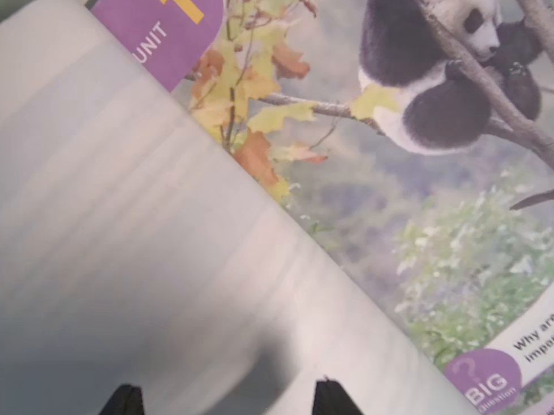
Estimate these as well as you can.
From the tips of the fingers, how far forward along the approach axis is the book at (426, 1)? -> Approx. 72 millimetres.
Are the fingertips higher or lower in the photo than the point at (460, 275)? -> Lower.
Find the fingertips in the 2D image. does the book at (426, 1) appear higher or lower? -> Higher.
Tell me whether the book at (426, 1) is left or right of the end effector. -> Right.
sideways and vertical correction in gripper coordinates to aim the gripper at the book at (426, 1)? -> Right 64 millimetres / up 74 millimetres.
